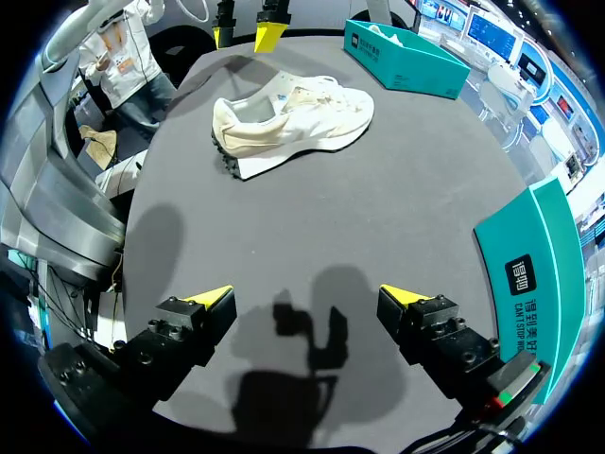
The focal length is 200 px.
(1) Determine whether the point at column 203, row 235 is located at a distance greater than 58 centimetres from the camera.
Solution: No
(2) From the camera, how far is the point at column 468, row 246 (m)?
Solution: ~0.247 metres
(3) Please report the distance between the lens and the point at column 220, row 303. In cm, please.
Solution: ~8.5 centimetres
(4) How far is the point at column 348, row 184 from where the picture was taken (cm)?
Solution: ~29.4 centimetres
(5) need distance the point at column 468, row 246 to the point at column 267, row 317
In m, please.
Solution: ~0.321 metres
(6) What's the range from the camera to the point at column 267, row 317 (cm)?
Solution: ~21.6 centimetres
